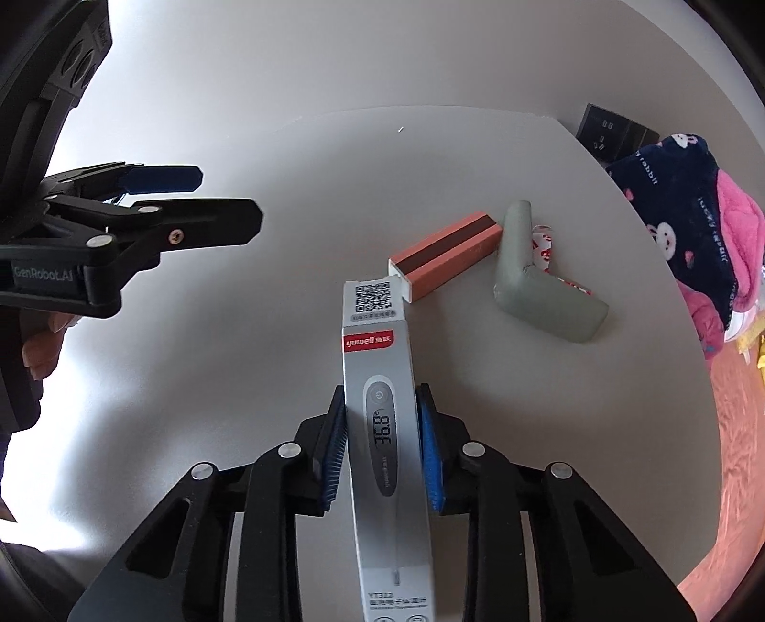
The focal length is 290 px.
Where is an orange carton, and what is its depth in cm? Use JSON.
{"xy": [444, 253], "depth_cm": 14.2}
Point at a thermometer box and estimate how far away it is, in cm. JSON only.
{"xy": [382, 430], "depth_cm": 10.1}
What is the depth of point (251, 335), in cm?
13.9
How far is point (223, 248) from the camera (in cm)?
16.1
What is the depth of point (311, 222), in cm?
16.6
